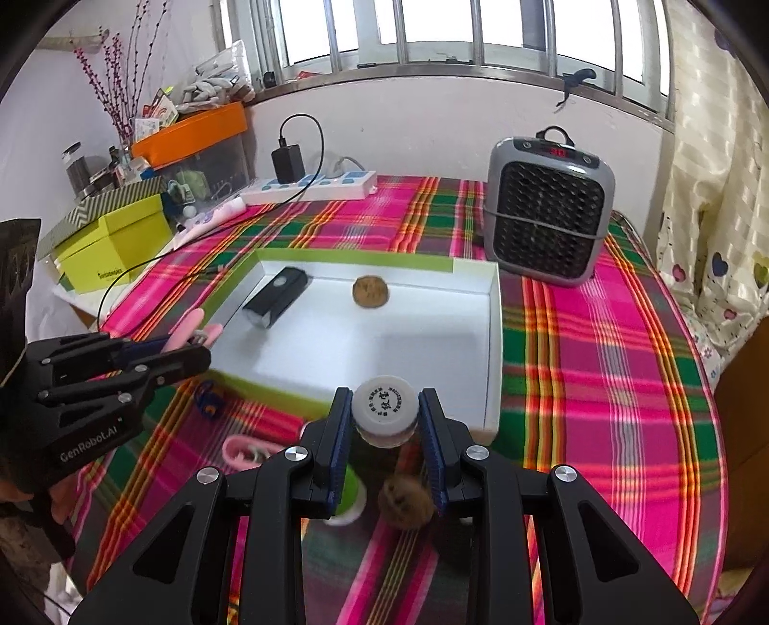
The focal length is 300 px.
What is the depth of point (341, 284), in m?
0.277
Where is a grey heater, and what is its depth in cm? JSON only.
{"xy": [548, 192], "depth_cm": 19.5}
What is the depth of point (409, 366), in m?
0.208
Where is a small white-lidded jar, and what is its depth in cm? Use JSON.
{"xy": [385, 404], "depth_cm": 11.0}
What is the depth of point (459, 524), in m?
0.130
